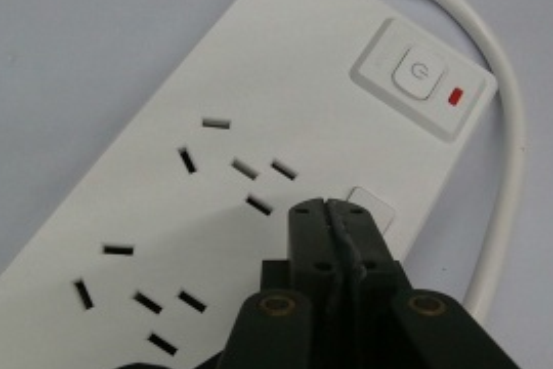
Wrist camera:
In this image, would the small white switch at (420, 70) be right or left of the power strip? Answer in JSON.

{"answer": "right"}

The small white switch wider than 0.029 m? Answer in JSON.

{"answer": false}

